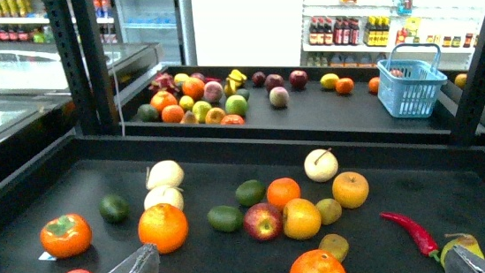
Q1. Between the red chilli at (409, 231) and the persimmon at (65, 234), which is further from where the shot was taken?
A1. the red chilli

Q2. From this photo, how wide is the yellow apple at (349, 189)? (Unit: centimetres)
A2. 8.5 centimetres

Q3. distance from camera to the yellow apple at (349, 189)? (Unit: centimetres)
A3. 83.5 centimetres

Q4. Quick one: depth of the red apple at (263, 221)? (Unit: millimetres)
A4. 716 millimetres

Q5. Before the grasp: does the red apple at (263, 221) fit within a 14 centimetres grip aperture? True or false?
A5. true

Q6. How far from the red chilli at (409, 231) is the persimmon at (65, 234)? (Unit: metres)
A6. 0.708 metres

